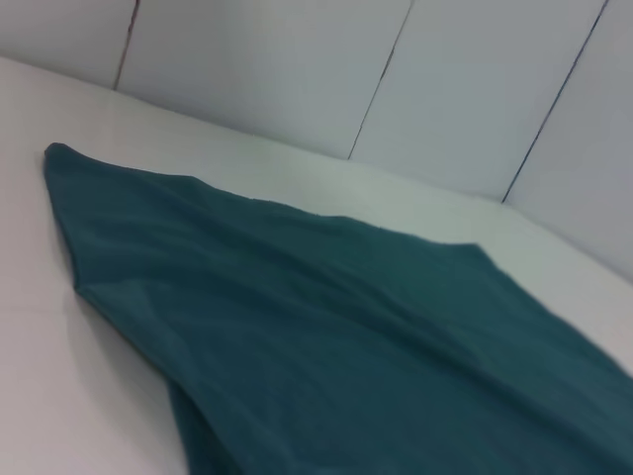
Tell me the distance from the viewpoint to the spot at pixel [392, 102]. (in centimeters)
=> 102.4cm
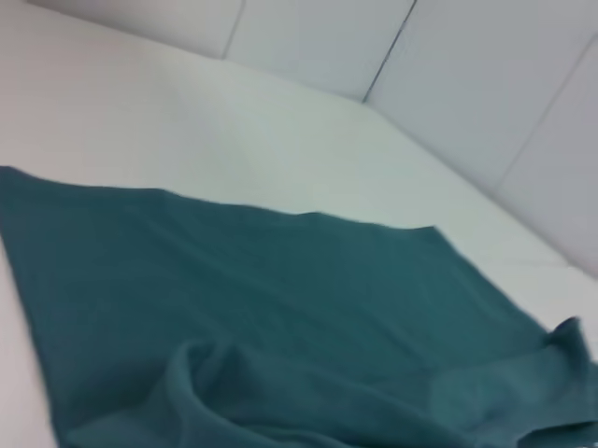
Tell me the distance from the viewpoint to the spot at pixel [496, 224]. (in centimeters)
=> 93.1cm
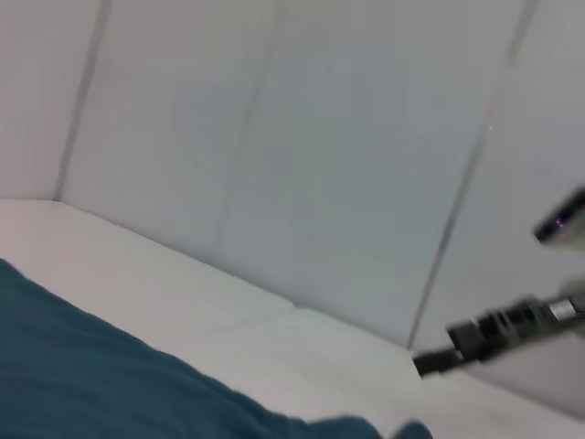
Tell me the distance from the viewpoint to the spot at pixel [295, 164]. (in centimeters)
=> 92.4cm
